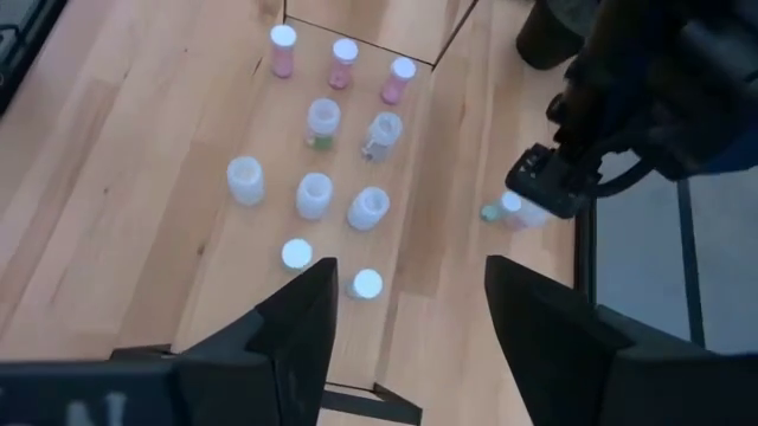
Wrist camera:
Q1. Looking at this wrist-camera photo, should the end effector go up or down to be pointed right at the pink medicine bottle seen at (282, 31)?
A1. up

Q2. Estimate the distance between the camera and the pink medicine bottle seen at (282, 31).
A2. approx. 403 millimeters

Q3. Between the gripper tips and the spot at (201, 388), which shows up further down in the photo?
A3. the spot at (201, 388)

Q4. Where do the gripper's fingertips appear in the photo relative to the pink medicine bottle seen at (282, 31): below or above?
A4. below

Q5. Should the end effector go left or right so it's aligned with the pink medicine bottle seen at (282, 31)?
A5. left

